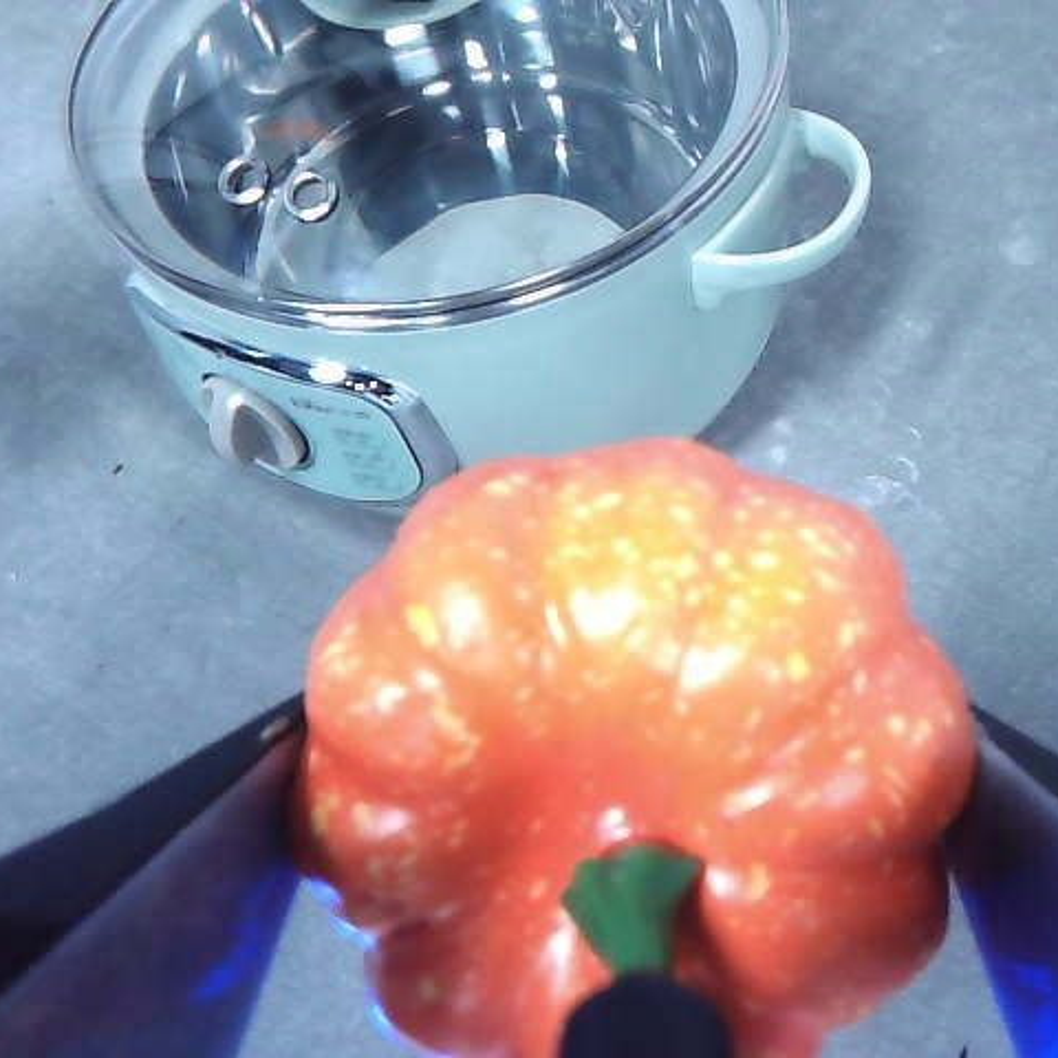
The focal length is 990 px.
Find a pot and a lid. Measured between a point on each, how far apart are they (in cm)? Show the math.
Pot: at (450, 241), depth ≈ 46.6 cm
Lid: at (305, 166), depth ≈ 44.0 cm
Difference in the image plane ≈ 6.4 cm
Depth difference = 46.6 - 44.0 = 2.6 cm
Distance = sqrt(difference in the image plane^2 + depth difference^2) = sqrt(6.4^2 + 2.6^2) = 6.9 cm
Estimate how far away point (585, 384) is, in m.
0.32
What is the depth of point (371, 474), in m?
0.34
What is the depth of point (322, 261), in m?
0.44
